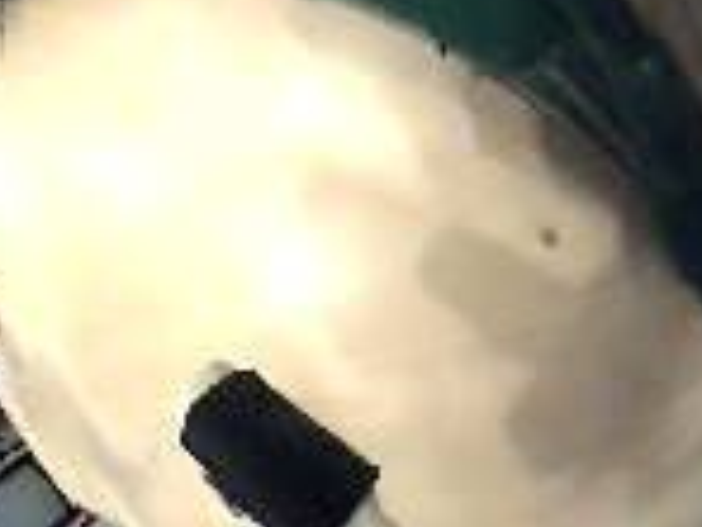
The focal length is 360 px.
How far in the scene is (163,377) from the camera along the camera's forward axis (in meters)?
0.211

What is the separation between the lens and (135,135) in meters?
0.146

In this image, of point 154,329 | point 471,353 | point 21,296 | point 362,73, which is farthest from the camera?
point 21,296

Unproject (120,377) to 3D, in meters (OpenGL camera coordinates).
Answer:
(-0.170, -0.093, -0.232)

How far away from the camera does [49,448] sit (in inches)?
16.18

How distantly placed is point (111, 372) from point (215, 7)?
26.5 cm

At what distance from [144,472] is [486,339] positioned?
33.5 cm

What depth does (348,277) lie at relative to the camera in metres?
0.148

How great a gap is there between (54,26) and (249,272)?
0.597ft

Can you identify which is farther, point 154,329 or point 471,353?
point 154,329

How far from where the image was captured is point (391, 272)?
143 millimetres

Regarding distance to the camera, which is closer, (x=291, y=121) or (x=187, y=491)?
(x=291, y=121)

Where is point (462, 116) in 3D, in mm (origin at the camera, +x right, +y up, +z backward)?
(38, 45, -116)

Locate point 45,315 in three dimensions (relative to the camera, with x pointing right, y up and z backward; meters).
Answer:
(-0.268, -0.052, -0.240)

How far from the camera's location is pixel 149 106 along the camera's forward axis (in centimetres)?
13.9

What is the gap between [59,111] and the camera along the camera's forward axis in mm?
151

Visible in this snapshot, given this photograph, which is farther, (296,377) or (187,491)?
(187,491)

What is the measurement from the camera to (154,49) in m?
0.127

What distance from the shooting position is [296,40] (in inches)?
4.59

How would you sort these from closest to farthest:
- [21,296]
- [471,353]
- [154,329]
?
[471,353] → [154,329] → [21,296]

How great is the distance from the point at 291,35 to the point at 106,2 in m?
0.101

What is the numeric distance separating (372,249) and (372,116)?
0.048 meters

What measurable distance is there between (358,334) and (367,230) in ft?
0.149
